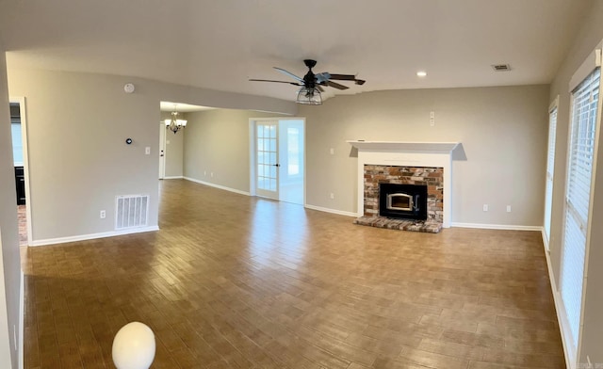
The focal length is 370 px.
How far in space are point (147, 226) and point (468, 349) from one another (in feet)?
16.4

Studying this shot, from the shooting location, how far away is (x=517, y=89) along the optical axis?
5.92 meters

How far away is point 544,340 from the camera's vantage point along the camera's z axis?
2740mm

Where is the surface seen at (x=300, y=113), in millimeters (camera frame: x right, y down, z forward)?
(-31, -1556, 8164)

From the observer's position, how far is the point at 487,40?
3342 millimetres

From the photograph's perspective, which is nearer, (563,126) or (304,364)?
(304,364)

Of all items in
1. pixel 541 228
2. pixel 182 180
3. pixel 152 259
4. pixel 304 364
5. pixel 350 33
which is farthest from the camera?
pixel 182 180

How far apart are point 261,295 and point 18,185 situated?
744 centimetres

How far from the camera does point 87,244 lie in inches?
205

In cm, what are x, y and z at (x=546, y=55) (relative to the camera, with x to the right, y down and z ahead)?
(251, -133, 382)

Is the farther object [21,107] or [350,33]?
[21,107]

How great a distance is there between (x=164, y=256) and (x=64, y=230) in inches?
67.5

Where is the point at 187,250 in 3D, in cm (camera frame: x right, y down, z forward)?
(-151, 88, 497)

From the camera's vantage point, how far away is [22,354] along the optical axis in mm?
2504

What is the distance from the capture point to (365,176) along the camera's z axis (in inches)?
276

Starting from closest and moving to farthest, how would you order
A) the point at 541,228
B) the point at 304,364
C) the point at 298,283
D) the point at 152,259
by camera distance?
the point at 304,364, the point at 298,283, the point at 152,259, the point at 541,228

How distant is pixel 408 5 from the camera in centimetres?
255

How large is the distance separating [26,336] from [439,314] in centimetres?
324

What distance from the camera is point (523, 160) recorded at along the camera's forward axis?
19.7 ft

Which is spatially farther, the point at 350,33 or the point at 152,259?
the point at 152,259

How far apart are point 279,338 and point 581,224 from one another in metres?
2.21

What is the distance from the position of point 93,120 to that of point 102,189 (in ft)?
3.31

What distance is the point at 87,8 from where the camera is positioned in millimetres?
2643
